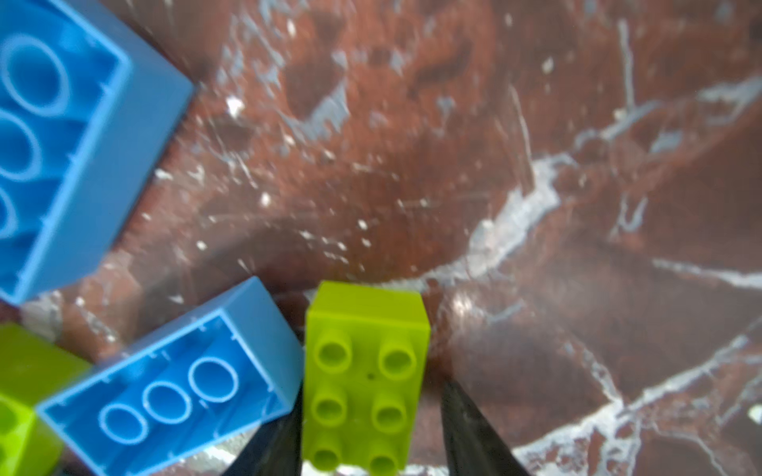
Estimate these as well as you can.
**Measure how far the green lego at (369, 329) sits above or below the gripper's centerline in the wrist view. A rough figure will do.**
Up 0.04 m.

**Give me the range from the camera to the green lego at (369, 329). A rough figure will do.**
0.07 m.

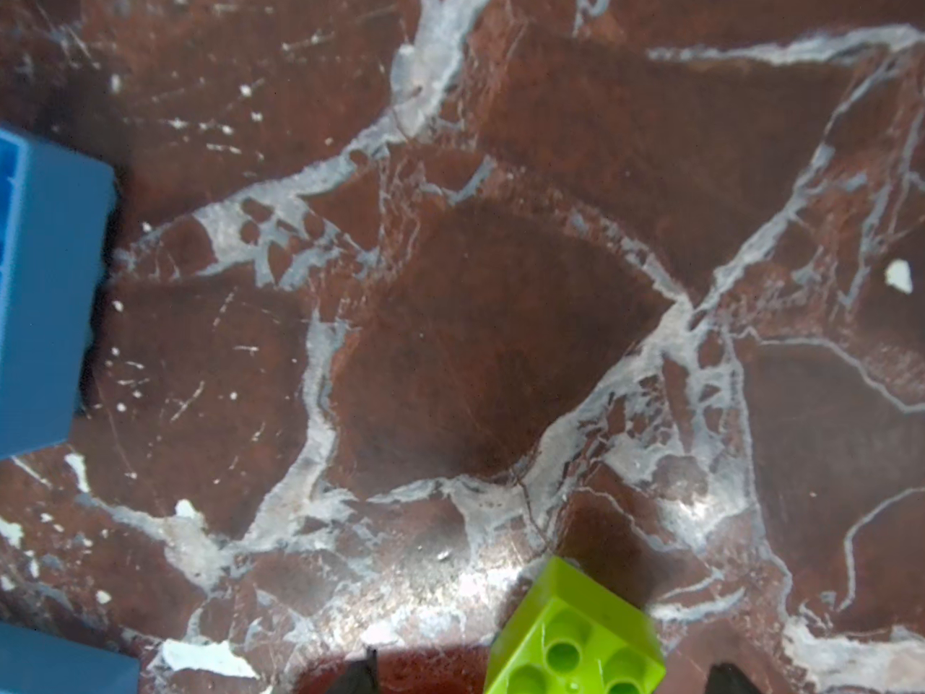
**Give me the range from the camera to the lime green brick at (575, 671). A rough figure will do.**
0.11 m.

